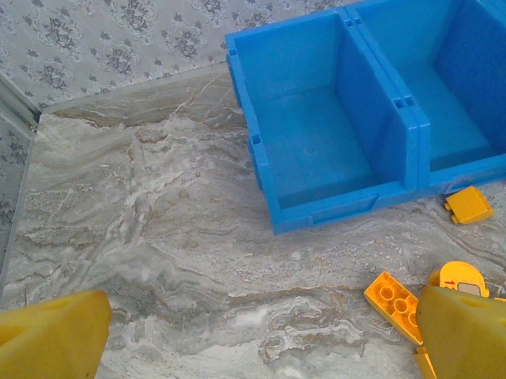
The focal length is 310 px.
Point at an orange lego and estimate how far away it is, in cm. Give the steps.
Pixel: (387, 295)
Opposite edges: (389, 321), (413, 295)
Span in the image = √((413 - 389)² + (321 - 295)²) = 35 px
Actual span ≈ 3.4 cm
Depth = focal length · actual span / span in the image = 310 · 3.4 / 35 = 30.1 cm
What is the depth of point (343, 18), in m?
0.365
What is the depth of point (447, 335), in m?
0.078
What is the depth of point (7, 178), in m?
0.477
